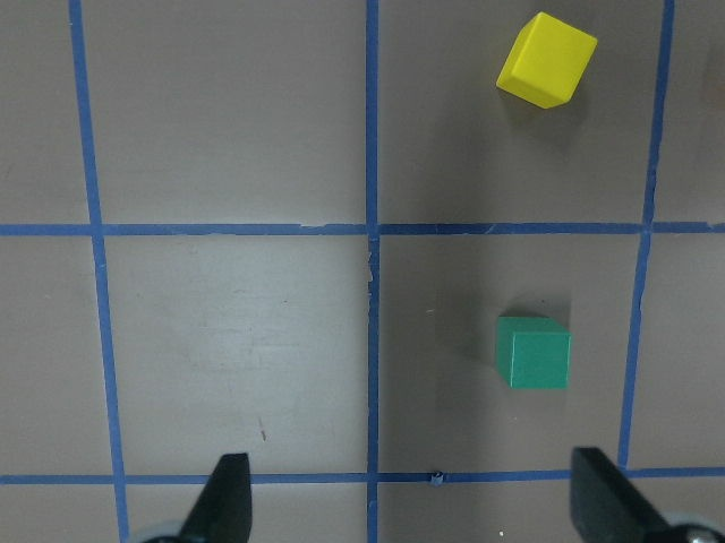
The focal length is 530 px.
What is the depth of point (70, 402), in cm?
48.2
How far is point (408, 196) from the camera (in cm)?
45.3
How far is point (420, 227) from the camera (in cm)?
45.8
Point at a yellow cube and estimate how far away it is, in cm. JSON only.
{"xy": [552, 51], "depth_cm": 38.4}
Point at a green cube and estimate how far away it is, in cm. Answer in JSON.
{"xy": [532, 344], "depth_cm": 42.8}
